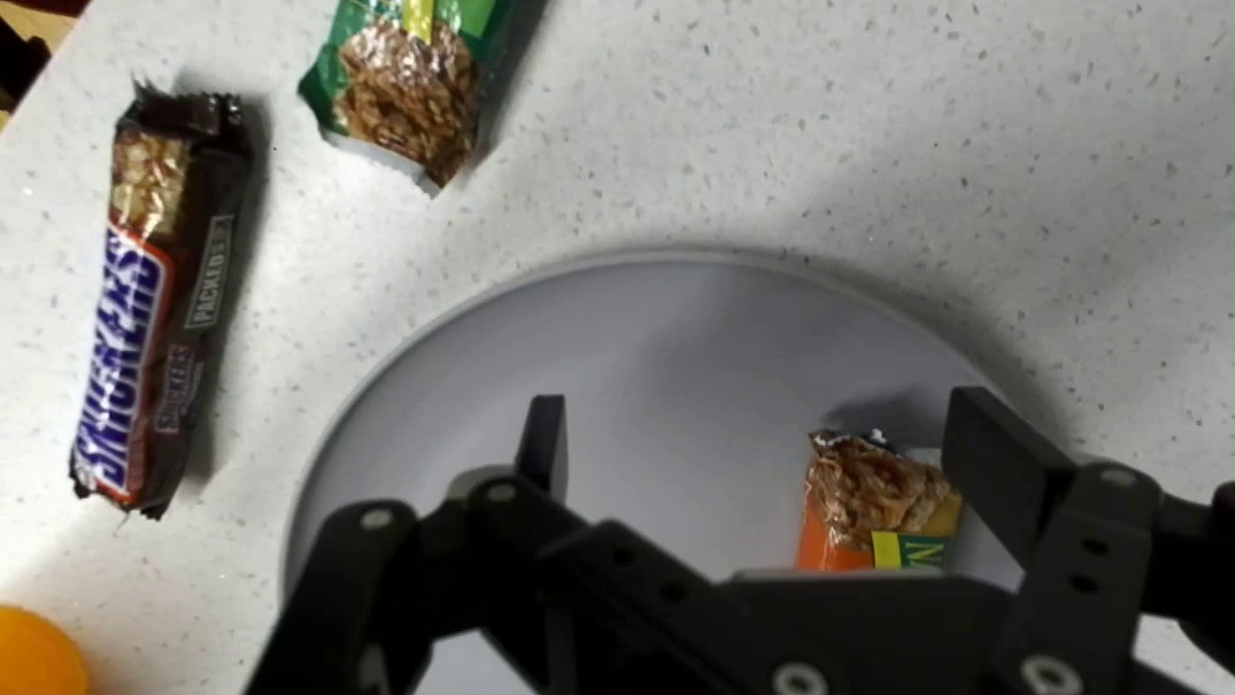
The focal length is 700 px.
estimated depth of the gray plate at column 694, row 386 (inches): 8.8
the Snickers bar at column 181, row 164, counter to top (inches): 1.2
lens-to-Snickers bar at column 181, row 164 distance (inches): 7.5
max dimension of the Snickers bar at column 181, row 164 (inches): 4.9
